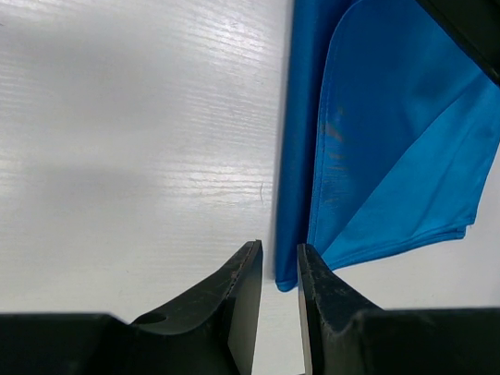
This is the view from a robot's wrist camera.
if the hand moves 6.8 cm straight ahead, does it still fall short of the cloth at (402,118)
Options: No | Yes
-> Yes
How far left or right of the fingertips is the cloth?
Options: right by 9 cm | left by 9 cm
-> right by 9 cm
